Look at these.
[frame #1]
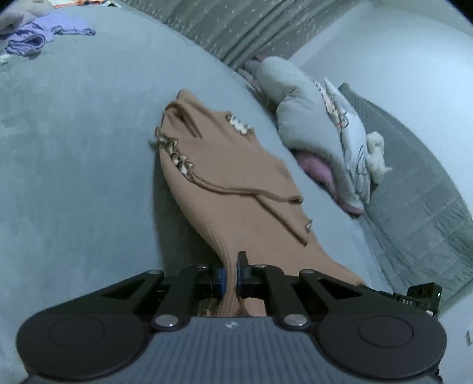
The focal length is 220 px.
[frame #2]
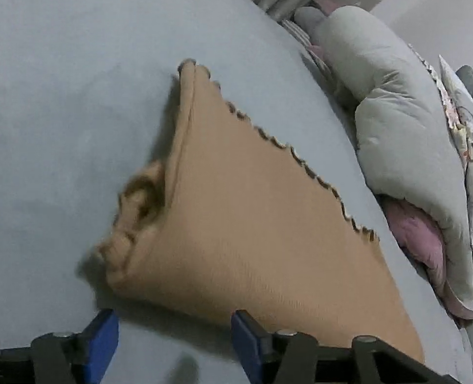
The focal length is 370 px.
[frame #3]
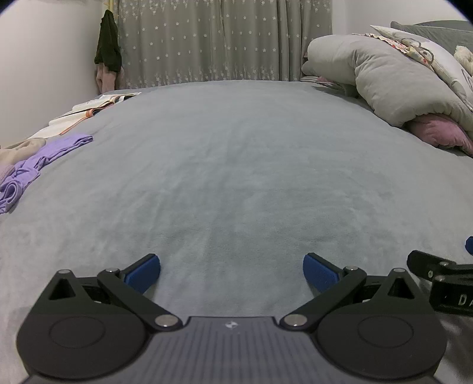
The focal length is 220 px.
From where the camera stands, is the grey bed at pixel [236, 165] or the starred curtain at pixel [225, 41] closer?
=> the grey bed
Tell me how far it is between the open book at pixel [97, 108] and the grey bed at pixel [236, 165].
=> around 855 millimeters
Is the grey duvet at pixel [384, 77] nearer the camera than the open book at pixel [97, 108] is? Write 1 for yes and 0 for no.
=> 1
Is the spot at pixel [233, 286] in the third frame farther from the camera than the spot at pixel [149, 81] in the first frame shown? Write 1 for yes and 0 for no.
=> 0
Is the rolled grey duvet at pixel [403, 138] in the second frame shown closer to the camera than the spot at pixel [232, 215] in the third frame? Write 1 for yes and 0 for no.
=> 0
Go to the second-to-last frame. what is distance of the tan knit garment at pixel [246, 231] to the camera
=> around 201 millimeters
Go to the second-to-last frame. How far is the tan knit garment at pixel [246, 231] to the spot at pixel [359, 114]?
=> around 780 millimeters
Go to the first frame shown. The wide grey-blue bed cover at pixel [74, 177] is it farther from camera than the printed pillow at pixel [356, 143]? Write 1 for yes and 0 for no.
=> 0
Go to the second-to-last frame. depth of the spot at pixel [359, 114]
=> around 879 millimeters
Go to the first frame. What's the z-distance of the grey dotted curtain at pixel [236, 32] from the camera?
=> around 1833 millimeters
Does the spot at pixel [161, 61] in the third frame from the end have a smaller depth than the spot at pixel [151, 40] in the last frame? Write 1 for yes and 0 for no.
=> 1
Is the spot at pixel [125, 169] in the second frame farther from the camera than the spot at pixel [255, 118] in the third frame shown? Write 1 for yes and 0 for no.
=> 0
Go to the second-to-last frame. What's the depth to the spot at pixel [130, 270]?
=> around 142 millimeters
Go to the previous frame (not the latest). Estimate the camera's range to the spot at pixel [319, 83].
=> around 1109 millimeters
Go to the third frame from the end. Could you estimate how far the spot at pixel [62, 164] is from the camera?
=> around 153 millimeters
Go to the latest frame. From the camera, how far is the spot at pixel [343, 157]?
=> around 280 millimeters
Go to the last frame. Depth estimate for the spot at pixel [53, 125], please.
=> around 669 millimeters
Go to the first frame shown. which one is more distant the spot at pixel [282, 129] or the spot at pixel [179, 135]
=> the spot at pixel [282, 129]
